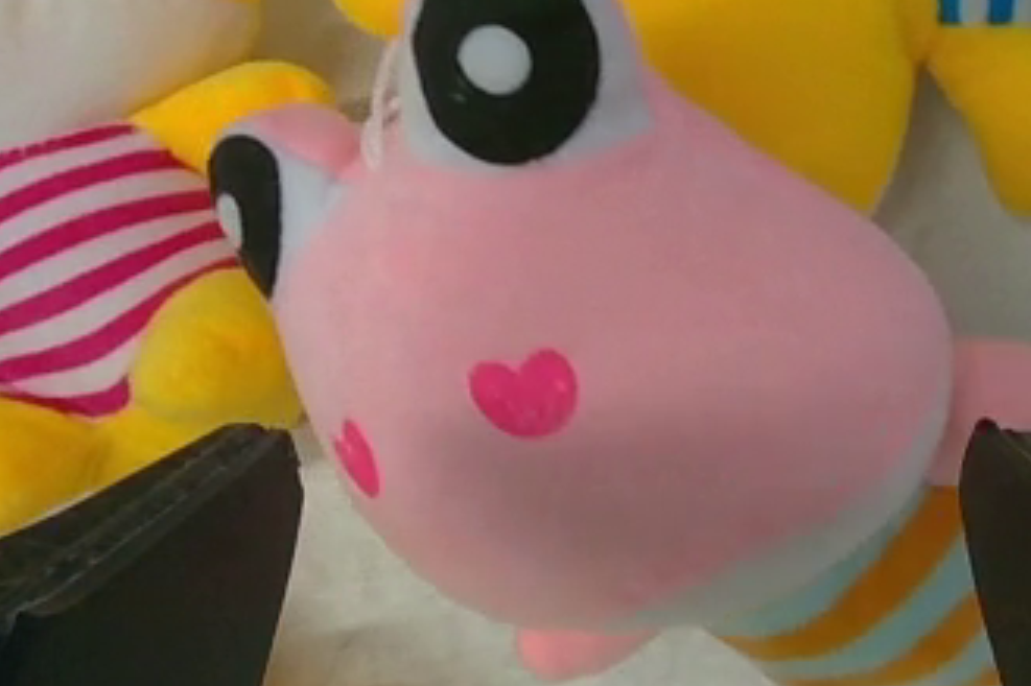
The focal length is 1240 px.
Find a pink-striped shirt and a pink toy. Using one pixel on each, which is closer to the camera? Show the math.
Pink-striped shirt: at (67, 239), depth ≈ 27.1 cm
Pink toy: at (631, 386), depth ≈ 17.6 cm
Depths: 17.6 < 27.1
Answer: pink toy
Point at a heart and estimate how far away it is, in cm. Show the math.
Pixel: (528, 402)
Edge pixels: (471, 394), (575, 394)
Span in pixels = 575 − 471 = 104 px
Real span ≈ 1.5 cm
Distance from the camera = focal length × real span / span in pixels = 1240 × 1.5 / 104 = 17.9 cm
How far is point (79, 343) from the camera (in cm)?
27.1
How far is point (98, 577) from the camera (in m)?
0.095
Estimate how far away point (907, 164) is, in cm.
30.6
